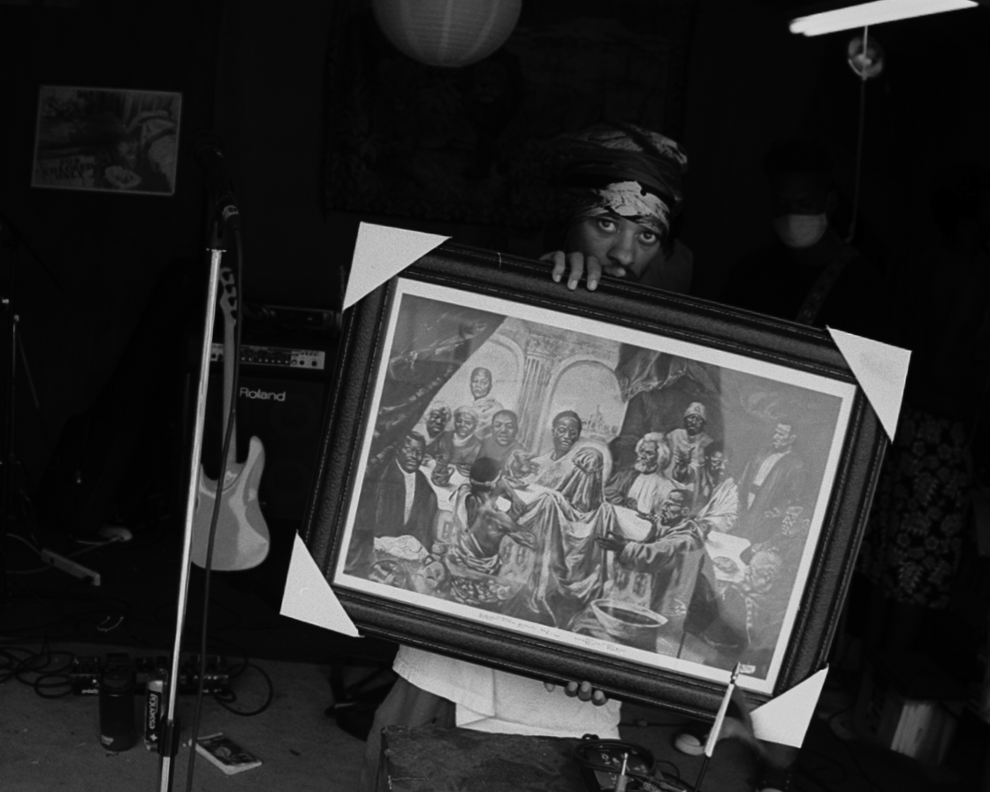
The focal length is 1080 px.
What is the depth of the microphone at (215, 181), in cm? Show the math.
Opposite edges: (200, 130), (232, 218)
True size parallel to the image plane ≈ 14.5 cm
Size in the image = √((232 − 200)² + (218 − 130)²) = 94 px
Depth = focal length × true size / size in the image = 1080 × 14.5 / 94 = 166.6 cm
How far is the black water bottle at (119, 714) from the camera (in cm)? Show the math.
Opposite edges: (116, 667), (118, 752)
True size parallel to the image plane ≈ 23.9 cm
Size in the image = √((118 − 116)² + (752 − 667)²) = 85 px
Depth = focal length × true size / size in the image = 1080 × 23.9 / 85 = 303.7 cm
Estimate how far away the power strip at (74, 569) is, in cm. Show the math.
Opposite edges: (40, 552), (101, 582)
True size parallel to the image plane ≈ 26.8 cm
Size in the image = √((101 − 40)² + (582 − 552)²) = 68 px
Depth = focal length × true size / size in the image = 1080 × 26.8 / 68 = 425.6 cm
